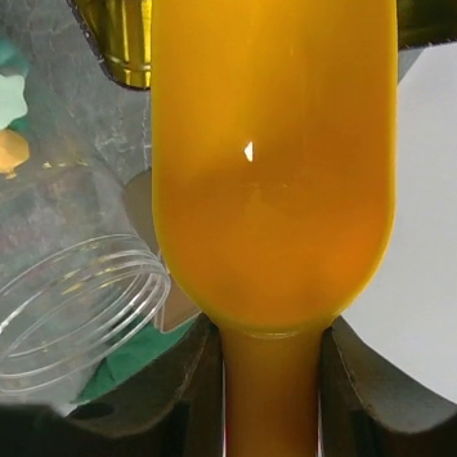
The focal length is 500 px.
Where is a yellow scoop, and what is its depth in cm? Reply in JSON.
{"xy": [273, 18], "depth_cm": 9.7}
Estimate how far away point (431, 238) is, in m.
0.61
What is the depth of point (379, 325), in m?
0.69
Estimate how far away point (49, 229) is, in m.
0.33
